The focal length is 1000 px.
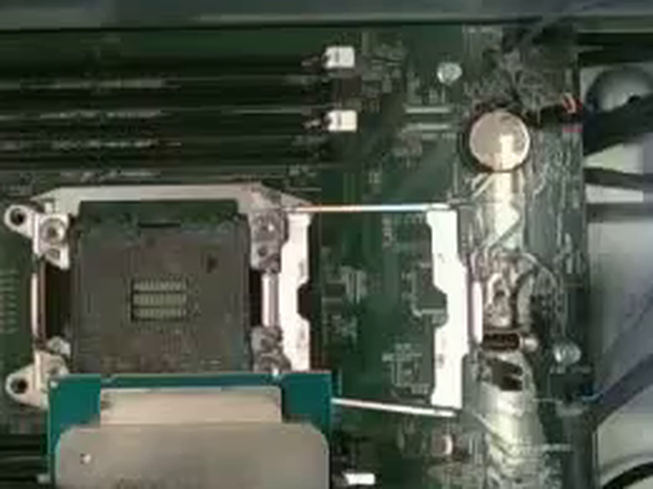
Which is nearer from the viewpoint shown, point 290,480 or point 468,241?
point 290,480

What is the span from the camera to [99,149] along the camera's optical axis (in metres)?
0.325

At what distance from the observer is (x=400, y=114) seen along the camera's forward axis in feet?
1.126

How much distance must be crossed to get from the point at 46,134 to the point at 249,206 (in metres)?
0.072

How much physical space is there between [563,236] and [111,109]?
157 millimetres

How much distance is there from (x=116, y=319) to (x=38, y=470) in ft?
0.182

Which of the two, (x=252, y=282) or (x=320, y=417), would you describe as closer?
(x=320, y=417)

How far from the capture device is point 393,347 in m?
0.344

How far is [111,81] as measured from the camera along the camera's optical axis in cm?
32.5

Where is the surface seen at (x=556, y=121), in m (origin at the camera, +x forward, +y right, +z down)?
(0.352, 0.075, -0.042)

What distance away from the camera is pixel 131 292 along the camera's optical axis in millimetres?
325

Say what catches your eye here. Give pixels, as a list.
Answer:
- cpu cover [453, 297]

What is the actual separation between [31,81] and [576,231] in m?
0.189

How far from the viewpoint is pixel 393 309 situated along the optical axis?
1.129 feet

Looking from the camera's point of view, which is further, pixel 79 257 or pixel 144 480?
pixel 79 257

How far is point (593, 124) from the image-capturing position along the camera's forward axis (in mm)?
366

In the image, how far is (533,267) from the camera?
35.2cm

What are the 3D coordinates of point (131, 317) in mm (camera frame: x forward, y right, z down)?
(325, -64, 24)
